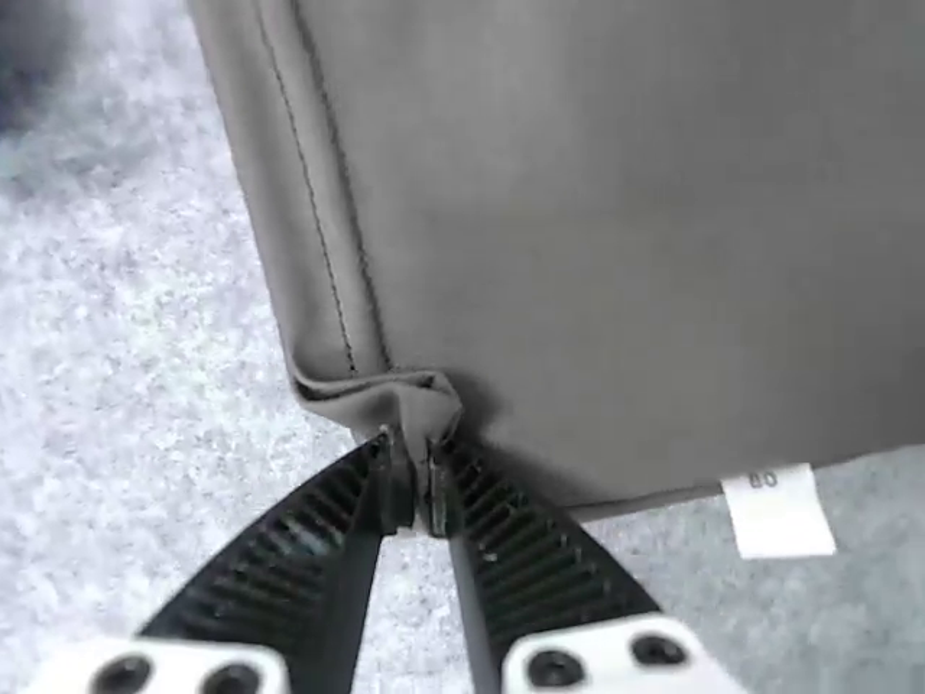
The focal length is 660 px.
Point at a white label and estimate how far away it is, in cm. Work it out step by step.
Pixel: (778, 509)
Edges: (733, 528), (822, 506)
Size in pixels = sqrt((822 - 733)^2 + (528 - 506)^2) = 92 px
True size ≈ 1.8 cm
Depth = focal length * true size / size in pixels = 660 * 1.8 / 92 = 12.9 cm
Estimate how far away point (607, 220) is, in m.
0.118
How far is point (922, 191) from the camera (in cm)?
11.3
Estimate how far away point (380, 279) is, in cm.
12.5
